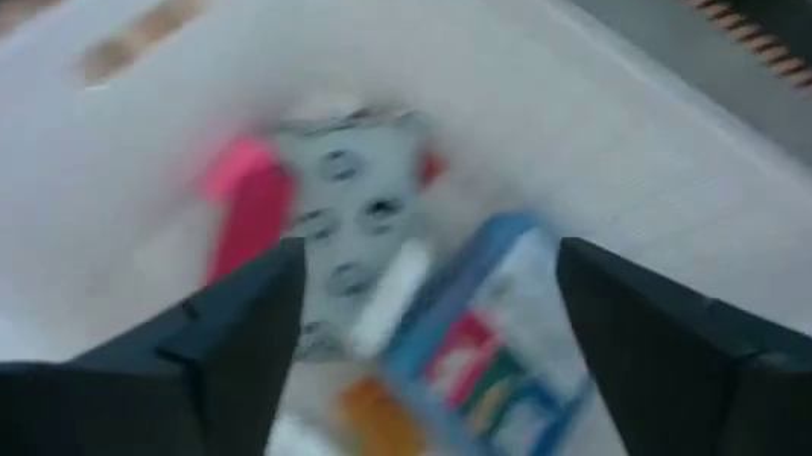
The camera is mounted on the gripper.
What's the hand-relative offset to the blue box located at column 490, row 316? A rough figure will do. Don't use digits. Five centimetres right, fifteen centimetres down, nineteen centimetres forward.
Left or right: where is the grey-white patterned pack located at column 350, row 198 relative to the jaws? Left.
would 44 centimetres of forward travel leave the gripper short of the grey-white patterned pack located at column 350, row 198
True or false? False.
